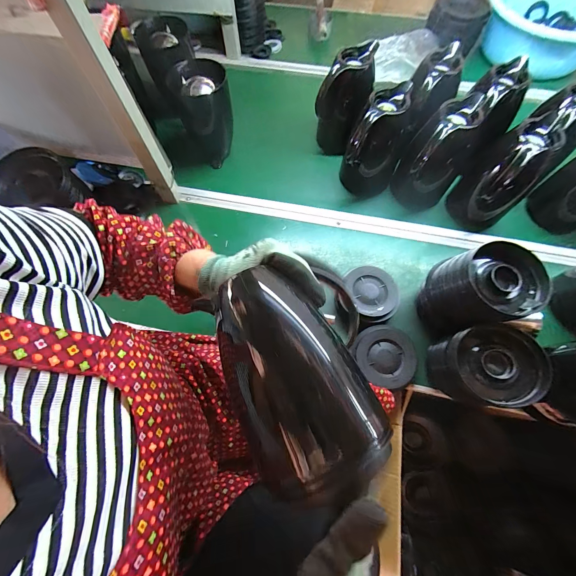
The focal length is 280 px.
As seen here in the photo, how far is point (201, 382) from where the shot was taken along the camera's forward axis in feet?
1.372

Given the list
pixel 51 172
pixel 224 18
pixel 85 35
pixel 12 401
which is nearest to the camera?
pixel 12 401

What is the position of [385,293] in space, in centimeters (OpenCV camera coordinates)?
(19.3, 1.1, 56.4)

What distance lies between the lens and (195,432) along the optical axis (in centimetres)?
36.0

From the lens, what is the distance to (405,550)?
59.0 centimetres

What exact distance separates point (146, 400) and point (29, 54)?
58.2 centimetres

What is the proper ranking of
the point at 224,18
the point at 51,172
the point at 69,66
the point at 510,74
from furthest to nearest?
the point at 224,18 → the point at 510,74 → the point at 51,172 → the point at 69,66

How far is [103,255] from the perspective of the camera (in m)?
0.340

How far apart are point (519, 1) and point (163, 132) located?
3.908 feet

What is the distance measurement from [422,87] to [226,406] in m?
0.730

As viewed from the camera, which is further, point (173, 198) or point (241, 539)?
point (173, 198)

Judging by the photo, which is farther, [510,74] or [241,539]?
[510,74]

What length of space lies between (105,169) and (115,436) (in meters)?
0.687

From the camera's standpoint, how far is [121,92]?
46.3 centimetres

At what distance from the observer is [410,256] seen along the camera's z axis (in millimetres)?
646

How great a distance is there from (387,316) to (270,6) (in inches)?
45.80

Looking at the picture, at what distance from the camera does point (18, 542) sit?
165mm

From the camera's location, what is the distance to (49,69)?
0.456 metres

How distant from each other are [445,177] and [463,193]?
5.4 cm

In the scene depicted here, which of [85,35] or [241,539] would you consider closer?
[85,35]

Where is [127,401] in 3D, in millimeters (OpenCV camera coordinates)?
(-147, 104, 249)

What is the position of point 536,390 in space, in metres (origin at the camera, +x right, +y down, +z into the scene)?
(0.355, 0.147, 0.408)

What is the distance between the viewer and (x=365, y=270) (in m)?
0.583
